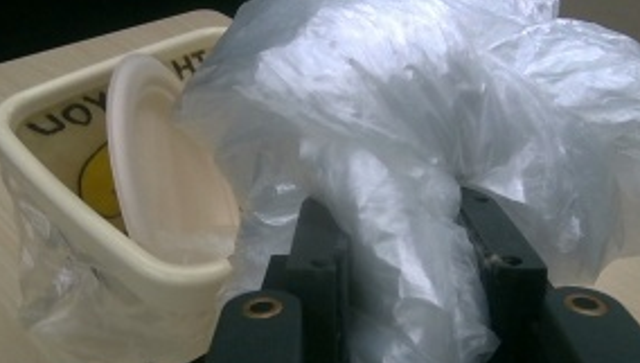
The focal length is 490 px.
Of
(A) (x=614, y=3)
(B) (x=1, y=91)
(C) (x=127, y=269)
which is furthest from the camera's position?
(A) (x=614, y=3)

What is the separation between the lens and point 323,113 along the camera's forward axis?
10.1 cm

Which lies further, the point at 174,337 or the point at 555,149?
the point at 174,337

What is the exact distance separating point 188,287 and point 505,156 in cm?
11.8

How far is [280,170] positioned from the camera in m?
0.11

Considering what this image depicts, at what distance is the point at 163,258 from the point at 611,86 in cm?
16.6

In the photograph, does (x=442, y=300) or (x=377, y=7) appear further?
(x=377, y=7)

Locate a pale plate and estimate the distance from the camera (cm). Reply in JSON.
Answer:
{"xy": [165, 172], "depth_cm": 28.5}

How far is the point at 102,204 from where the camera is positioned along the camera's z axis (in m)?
0.31

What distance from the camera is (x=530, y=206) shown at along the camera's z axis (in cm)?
10.8

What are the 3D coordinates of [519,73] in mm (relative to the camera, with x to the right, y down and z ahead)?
(53, -29, 128)

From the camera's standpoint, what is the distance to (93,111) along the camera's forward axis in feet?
0.91

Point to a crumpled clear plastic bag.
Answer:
[458,111]

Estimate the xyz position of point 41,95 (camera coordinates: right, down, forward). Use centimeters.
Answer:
(-13.7, -4.2, 25.0)

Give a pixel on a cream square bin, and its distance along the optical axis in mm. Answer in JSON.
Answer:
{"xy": [84, 217], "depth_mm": 192}

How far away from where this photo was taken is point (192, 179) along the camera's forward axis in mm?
310

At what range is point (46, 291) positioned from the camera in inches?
9.08

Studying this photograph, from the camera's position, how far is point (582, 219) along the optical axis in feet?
0.37

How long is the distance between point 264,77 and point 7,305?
1.010 feet

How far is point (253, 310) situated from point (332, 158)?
1.45 inches
